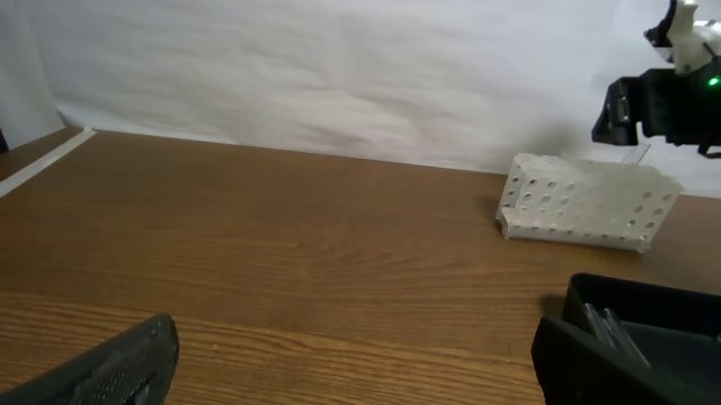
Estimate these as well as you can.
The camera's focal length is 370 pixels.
Q: need distance point (252, 270) to point (132, 39)
A: 80 cm B: 47 cm C: 28 cm D: 137 cm
A: B: 47 cm
Q: How much distance separates the camera from point (468, 239)?
A: 21 cm B: 215 cm C: 99 cm D: 45 cm
A: D: 45 cm
Q: Give the depth of point (629, 326) relative to the camera.
A: 53 cm B: 34 cm
A: B: 34 cm
Q: How much farther than point (322, 378) is point (647, 200) from the camera?
A: 9 cm B: 15 cm
A: B: 15 cm
Q: I'd like the distance from the camera to point (132, 39).
A: 103 cm B: 59 cm C: 181 cm
A: B: 59 cm
Q: Give me the depth of point (252, 270).
A: 37 cm B: 20 cm
A: A: 37 cm
Q: Please tell me the depth of point (500, 318) as seen from the camera.
A: 19 cm B: 34 cm C: 63 cm
A: B: 34 cm
Q: how far between point (468, 239) and point (629, 326)
A: 10 cm B: 31 cm C: 6 cm D: 18 cm
A: D: 18 cm
